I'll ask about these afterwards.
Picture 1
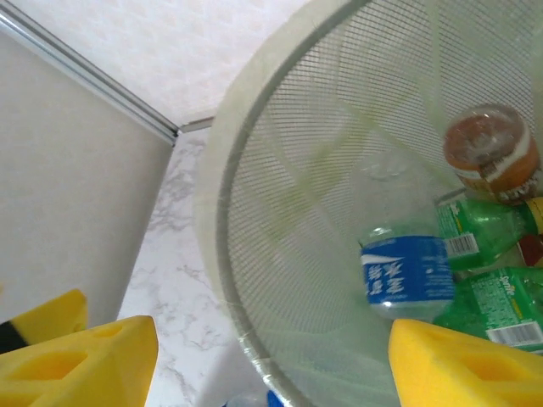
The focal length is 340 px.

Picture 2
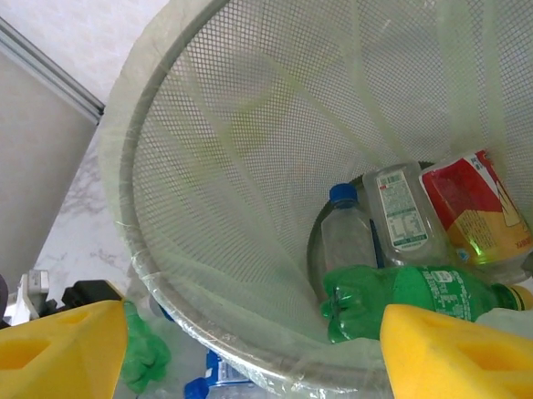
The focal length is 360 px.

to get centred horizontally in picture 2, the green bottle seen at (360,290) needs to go left.
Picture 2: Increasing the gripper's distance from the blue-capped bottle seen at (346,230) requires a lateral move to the left.
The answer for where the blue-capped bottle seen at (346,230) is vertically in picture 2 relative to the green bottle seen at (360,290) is up.
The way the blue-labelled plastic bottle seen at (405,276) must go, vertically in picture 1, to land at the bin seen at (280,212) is up.
